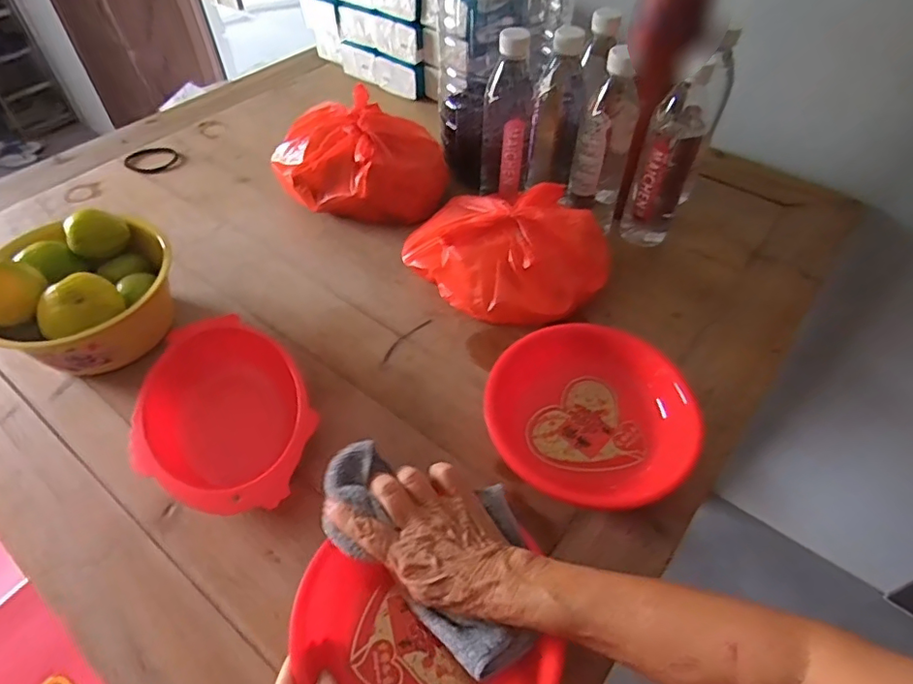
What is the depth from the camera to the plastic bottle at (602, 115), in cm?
64.2
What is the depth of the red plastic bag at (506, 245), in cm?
62.8
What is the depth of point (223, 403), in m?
0.475
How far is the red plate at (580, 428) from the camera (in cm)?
50.9
